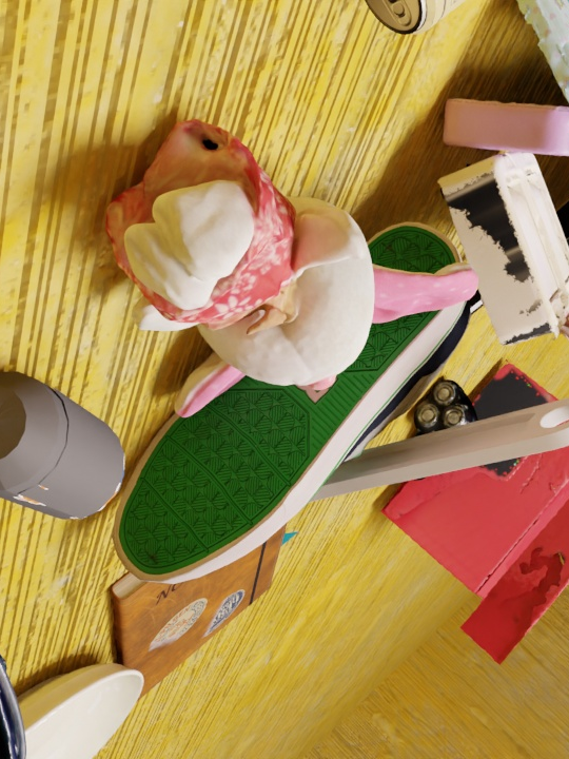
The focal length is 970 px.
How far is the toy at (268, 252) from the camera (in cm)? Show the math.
Edge pixels: (167, 135), (467, 301)
Real size across the line of sight ≈ 14.0 cm
Size in pixels = √((467 − 167)² + (301 − 135)²) = 343 px
Depth = focal length × real size / size in pixels = 970 × 14.0 / 343 = 39.6 cm
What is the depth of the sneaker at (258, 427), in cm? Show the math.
Edge pixels: (124, 564), (460, 259)
Real size across the line of sight ≈ 24.3 cm
Size in pixels = √((460 − 124)² + (564 − 259)²) = 454 px
Depth = focal length × real size / size in pixels = 970 × 24.3 / 454 = 51.9 cm
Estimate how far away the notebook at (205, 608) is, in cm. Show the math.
Edge pixels: (121, 664), (283, 530)
Real size across the line of sight ≈ 16.4 cm
Size in pixels = √((283 − 121)² + (664 − 530)²) = 210 px
Depth = focal length × real size / size in pixels = 970 × 16.4 / 210 = 75.8 cm
